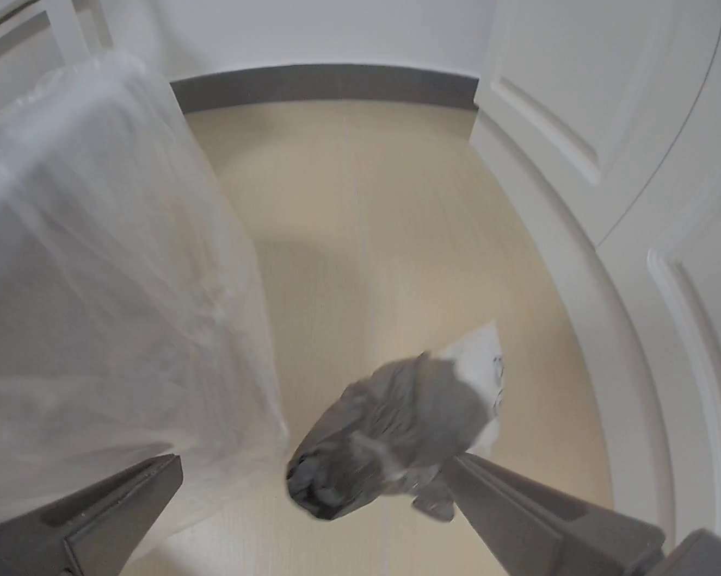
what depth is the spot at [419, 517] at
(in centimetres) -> 19.2 centimetres.
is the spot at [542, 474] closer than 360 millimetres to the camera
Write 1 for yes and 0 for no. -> 1
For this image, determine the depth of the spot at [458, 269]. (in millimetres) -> 354 millimetres.
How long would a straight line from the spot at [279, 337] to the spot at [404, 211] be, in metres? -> 0.255 metres.
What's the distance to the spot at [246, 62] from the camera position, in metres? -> 0.549 metres.
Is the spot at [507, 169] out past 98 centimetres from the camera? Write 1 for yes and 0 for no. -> 0
